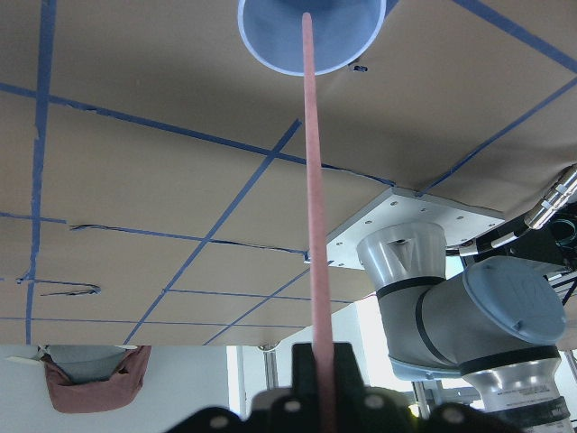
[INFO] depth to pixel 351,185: 58cm
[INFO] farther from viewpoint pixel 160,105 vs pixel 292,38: pixel 160,105
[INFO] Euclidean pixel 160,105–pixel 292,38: 19cm
